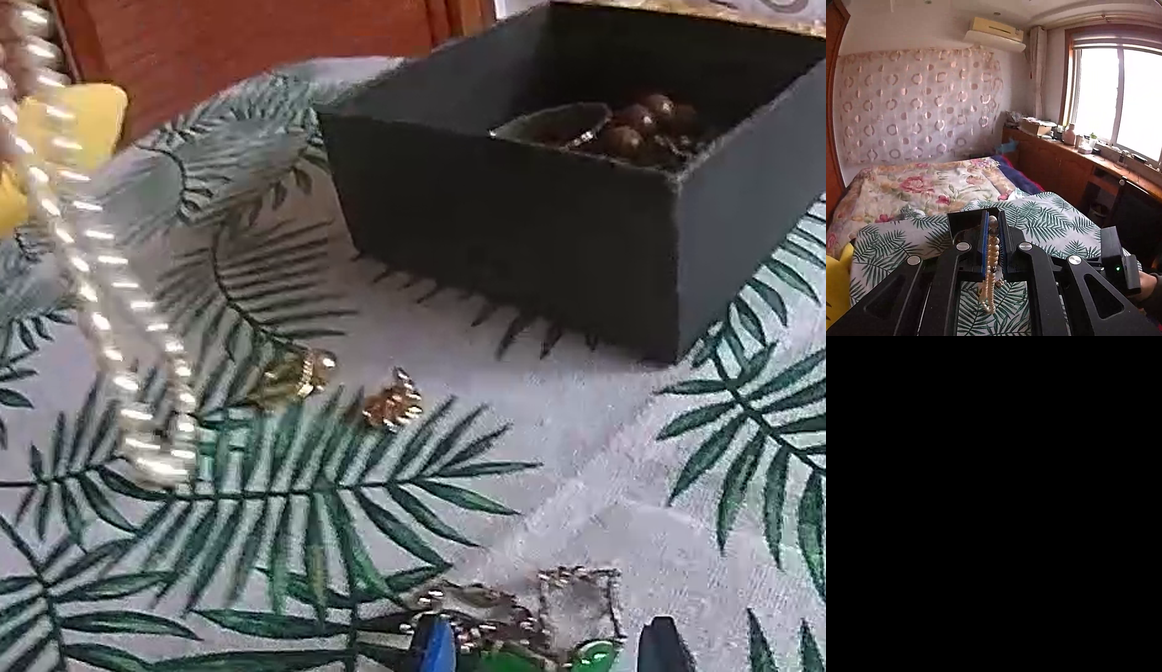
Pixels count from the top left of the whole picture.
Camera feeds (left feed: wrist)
Between pixel column 122, row 146 and pixel column 607, row 450, the one closer to the camera is pixel column 607, row 450.
The black jewelry box at column 586, row 177 sits 17 cm from the camera.
As the crow flies, pixel column 534, row 439 to the black jewelry box at column 586, row 177 is 6 cm.
